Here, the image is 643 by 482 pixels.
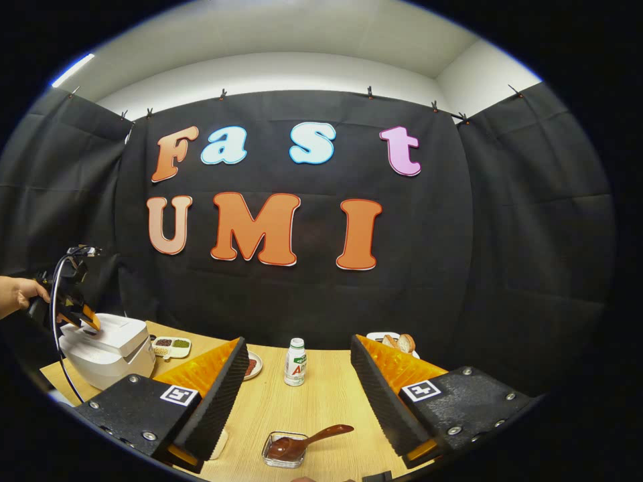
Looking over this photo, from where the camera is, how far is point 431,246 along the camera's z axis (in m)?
0.804

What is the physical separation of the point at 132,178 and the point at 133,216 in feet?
0.803

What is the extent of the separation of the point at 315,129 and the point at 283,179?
0.295 metres

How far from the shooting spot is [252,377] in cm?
50.6

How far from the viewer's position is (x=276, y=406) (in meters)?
0.384

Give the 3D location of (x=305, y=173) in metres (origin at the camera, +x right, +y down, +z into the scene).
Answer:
(-0.056, -0.299, 0.798)

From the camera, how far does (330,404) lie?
0.411 m

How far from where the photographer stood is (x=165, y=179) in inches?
30.80

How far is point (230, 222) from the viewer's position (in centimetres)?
79.2

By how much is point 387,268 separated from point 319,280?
0.269m

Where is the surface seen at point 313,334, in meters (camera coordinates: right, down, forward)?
(-0.022, 0.435, 0.802)

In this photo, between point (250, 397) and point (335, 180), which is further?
point (335, 180)

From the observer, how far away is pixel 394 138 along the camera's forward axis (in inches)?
31.69

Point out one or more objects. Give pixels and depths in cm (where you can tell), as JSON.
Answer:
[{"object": "small clear holder", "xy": [280, 463]}, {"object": "divided dish", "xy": [171, 346], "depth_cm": 55.9}, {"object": "brown wooden spoon", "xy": [307, 442]}, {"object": "cooker", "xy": [109, 345]}]

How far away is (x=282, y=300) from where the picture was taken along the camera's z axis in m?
0.800

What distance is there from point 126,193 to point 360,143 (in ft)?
3.914

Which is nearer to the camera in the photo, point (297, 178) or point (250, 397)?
point (250, 397)
